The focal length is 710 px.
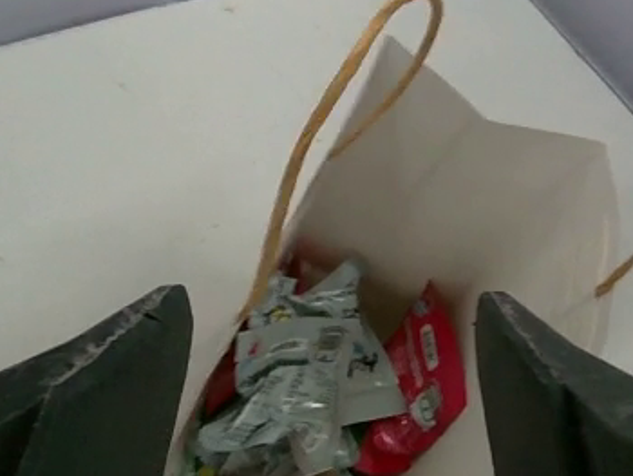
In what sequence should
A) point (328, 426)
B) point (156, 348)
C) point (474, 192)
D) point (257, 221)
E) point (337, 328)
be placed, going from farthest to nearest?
point (257, 221), point (337, 328), point (328, 426), point (474, 192), point (156, 348)

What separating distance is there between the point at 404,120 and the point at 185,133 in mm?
293

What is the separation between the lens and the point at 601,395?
8.7 cm

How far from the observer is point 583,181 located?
30.5 centimetres

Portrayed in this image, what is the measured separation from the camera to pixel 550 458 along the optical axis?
0.298ft

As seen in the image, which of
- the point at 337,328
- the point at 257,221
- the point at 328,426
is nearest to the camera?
the point at 328,426

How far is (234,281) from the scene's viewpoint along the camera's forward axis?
0.523m

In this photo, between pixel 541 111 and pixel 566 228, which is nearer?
pixel 566 228

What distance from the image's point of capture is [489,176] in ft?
1.063

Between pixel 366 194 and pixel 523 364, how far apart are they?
0.278 m

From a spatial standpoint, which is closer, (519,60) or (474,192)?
(474,192)

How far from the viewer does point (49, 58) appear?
1.898ft

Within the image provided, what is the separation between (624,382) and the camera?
9.2 cm

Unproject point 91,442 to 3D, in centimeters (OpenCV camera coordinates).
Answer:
(-3.1, 2.8, 9.9)

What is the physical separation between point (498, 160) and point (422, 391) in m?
0.151

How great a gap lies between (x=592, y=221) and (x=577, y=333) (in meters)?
0.057

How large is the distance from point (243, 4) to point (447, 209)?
0.383 meters

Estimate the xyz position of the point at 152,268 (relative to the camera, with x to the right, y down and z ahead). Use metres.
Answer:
(-0.116, 0.022, 0.513)

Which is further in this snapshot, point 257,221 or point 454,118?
point 257,221

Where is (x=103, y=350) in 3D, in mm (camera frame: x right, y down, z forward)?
(-31, 17, 107)

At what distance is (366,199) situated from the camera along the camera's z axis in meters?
0.383

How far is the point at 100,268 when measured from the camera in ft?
1.653

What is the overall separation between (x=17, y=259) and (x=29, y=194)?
0.052 meters
